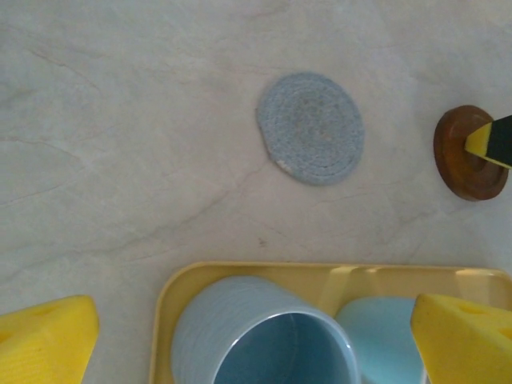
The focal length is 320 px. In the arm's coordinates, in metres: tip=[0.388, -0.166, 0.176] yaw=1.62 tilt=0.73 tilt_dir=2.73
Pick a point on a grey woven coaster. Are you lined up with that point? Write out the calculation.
Grey woven coaster: at (310, 122)
Where the gripper would land if lowered vertically: (178, 276)
Gap right in the image ≈ 0.112 m
Gap up in the image ≈ 0.131 m
Image right, in the arm's axes = (cos(yaw), sin(yaw)) = (cos(1.62), sin(1.62)) = (-0.049, 0.999)
Image up, in the arm's axes = (-sin(yaw), cos(yaw)) = (-0.999, -0.049)
Move = gap right · image right + gap up · image up = 0.112 · (-0.049, 0.999) + 0.131 · (-0.999, -0.049) = (-0.136, 0.105) m
Target = tip + move = (0.388, -0.166) + (-0.136, 0.105) = (0.252, -0.061) m
Length of the move = √((-0.136)² + 0.105²) = 0.172 m
Lined up (within 0.02 m)? 0.172 ≥ 0.02, so no
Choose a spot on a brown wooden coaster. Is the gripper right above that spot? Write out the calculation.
Brown wooden coaster: at (475, 179)
Where the gripper would land if lowered vertically: (178, 276)
Gap right in the image ≈ 0.314 m
Gap up in the image ≈ 0.092 m
Image right, in the arm's axes = (cos(yaw), sin(yaw)) = (cos(1.62), sin(1.62)) = (-0.049, 0.999)
Image up, in the arm's axes = (-sin(yaw), cos(yaw)) = (-0.999, -0.049)
Move = gap right · image right + gap up · image up = 0.314 · (-0.049, 0.999) + 0.092 · (-0.999, -0.049) = (-0.107, 0.309) m
Target = tip + move = (0.388, -0.166) + (-0.107, 0.309) = (0.281, 0.143) m
Length of the move = √((-0.107)² + 0.309²) = 0.327 m
Lined up (within 0.02 m)? 0.327 ≥ 0.02, so no
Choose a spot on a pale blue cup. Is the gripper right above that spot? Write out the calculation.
Pale blue cup: at (225, 350)
Where the gripper would land if lowered vertically: (178, 276)
Gap right in the image ≈ 0.012 m
Gap up in the image ≈ -0.031 m
Image right, in the arm's axes = (cos(yaw), sin(yaw)) = (cos(1.62), sin(1.62)) = (-0.049, 0.999)
Image up, in the arm's axes = (-sin(yaw), cos(yaw)) = (-0.999, -0.049)
Move = gap right · image right + gap up · image up = 0.012 · (-0.049, 0.999) + (-0.031) · (-0.999, -0.049) = (0.030, 0.014) m
Target = tip + move = (0.388, -0.166) + (0.030, 0.014) = (0.418, -0.152) m
Length of the move = √(0.030² + 0.014²) = 0.033 m
Lined up (within 0.02 m)? 0.033 ≥ 0.02, so no
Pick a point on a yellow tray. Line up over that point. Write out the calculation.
Yellow tray: at (328, 286)
Where the gripper would land if lowered vertically: (178, 276)
Gap right in the image ≈ 0.129 m
Gap up in the image ≈ -0.013 m
Image right, in the arm's axes = (cos(yaw), sin(yaw)) = (cos(1.62), sin(1.62)) = (-0.049, 0.999)
Image up, in the arm's axes = (-sin(yaw), cos(yaw)) = (-0.999, -0.049)
Move = gap right · image right + gap up · image up = 0.129 · (-0.049, 0.999) + (-0.013) · (-0.999, -0.049) = (0.007, 0.130) m
Target = tip + move = (0.388, -0.166) + (0.007, 0.130) = (0.395, -0.036) m
Length of the move = √(0.007² + 0.130²) = 0.130 m
Lined up before moving (within 0.02 m)? 0.130 ≥ 0.02, so no
